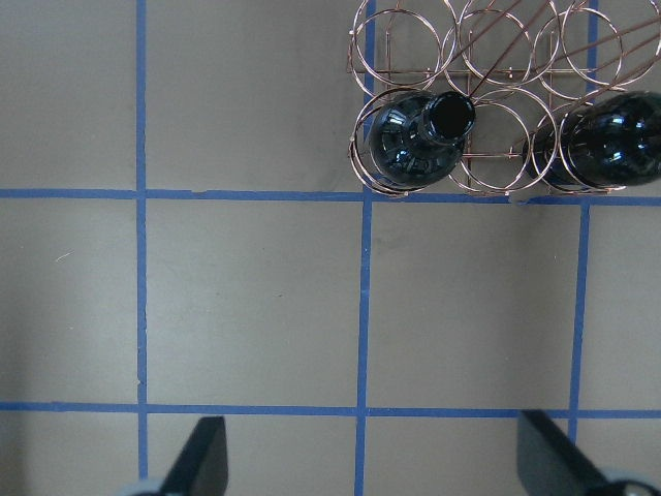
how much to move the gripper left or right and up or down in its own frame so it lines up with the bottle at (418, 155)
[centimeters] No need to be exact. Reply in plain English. Go 5 cm to the right and 11 cm up.
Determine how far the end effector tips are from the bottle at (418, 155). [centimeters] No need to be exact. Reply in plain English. About 22 cm.
